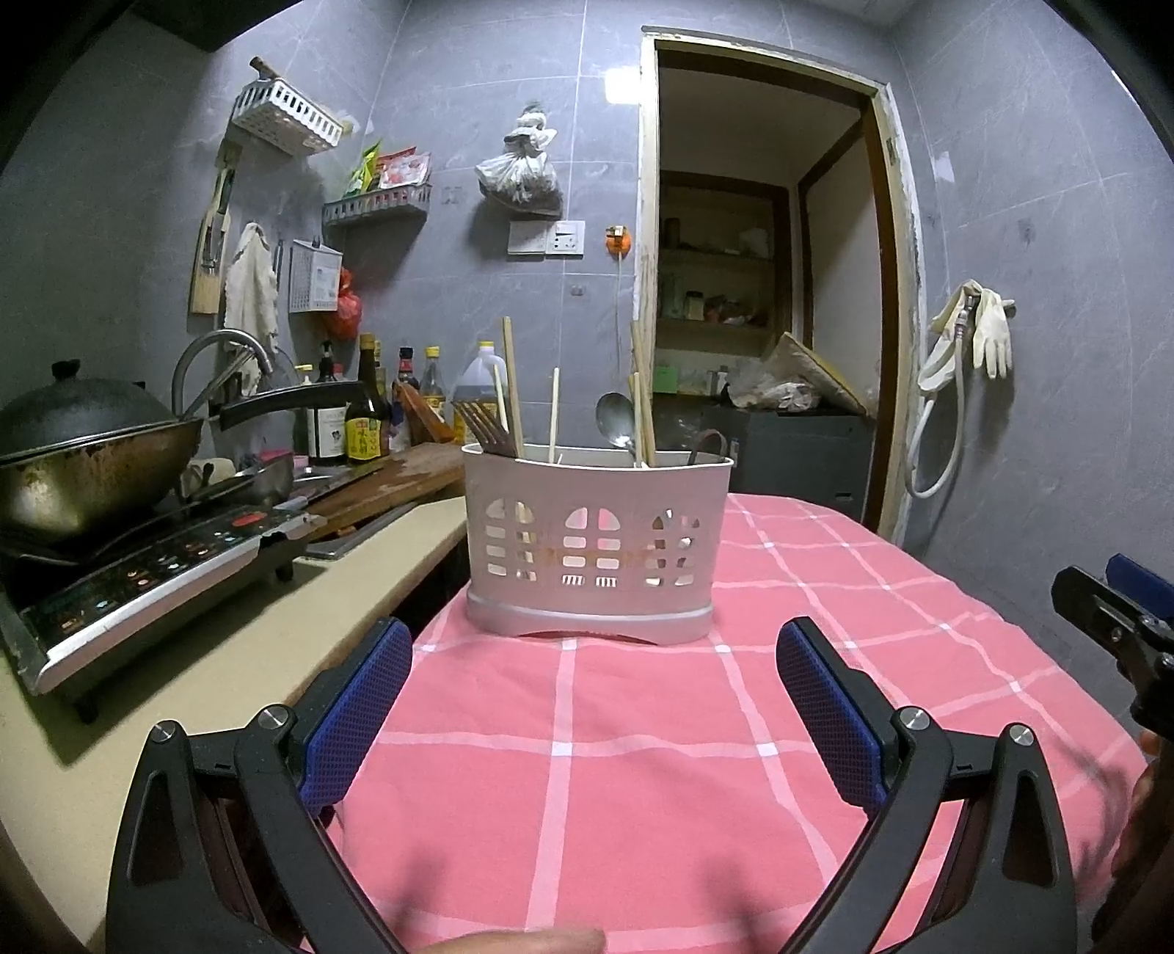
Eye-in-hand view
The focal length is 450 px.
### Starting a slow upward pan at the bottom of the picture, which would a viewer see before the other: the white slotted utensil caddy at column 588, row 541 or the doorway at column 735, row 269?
the white slotted utensil caddy

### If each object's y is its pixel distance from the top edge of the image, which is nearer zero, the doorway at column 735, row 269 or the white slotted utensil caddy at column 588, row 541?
the doorway

